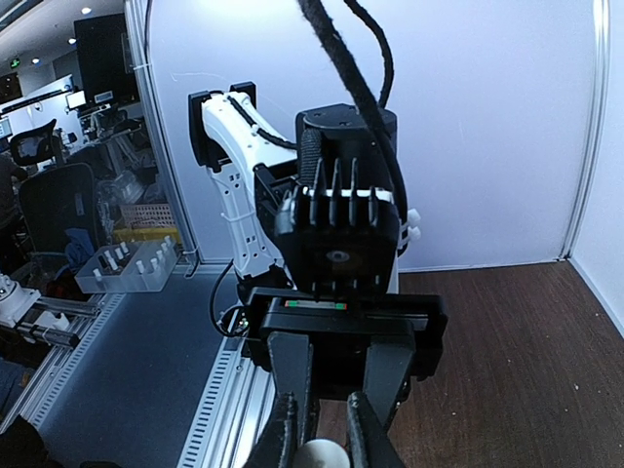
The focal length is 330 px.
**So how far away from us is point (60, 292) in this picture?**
Looks like 88.5 centimetres.

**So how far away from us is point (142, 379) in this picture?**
Looks like 53.2 centimetres.

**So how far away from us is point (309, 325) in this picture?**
Looks like 14.5 centimetres.

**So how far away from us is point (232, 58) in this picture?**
Looks like 58.8 centimetres.

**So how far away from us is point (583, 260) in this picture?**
Looks like 65.9 centimetres.

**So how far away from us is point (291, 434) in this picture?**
Looks like 6.9 centimetres.

